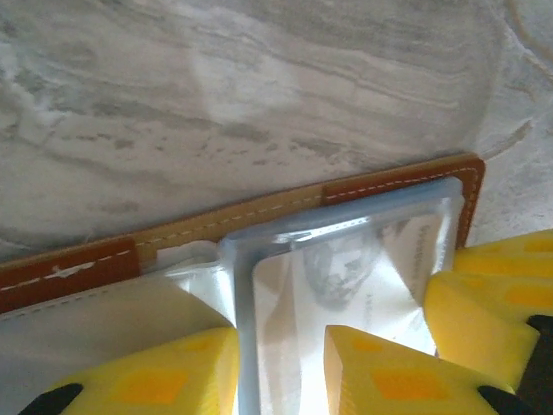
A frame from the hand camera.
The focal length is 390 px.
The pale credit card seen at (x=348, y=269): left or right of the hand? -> Right.
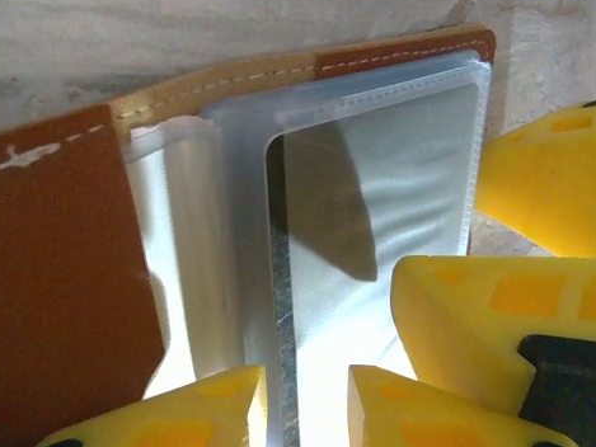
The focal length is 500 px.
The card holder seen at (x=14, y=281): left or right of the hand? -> Left.
